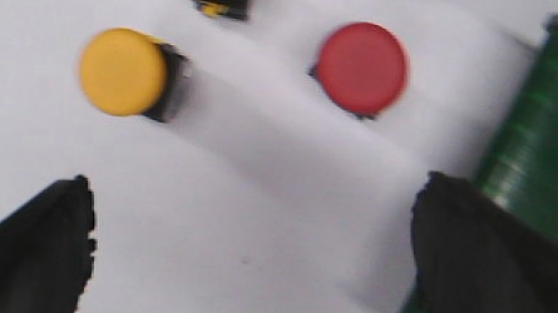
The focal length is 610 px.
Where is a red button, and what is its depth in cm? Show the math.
Pixel: (361, 68)
Endpoints: (330, 35), (394, 99)
Size in the image = √((394 − 330)² + (99 − 35)²) = 91 px
True size ≈ 3.8 cm
Distance from the camera = focal length × true size ÷ size in the image = 610 × 3.8 ÷ 91 = 25.5 cm
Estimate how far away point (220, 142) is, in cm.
33.5
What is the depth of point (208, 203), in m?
0.333
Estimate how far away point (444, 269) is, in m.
0.114
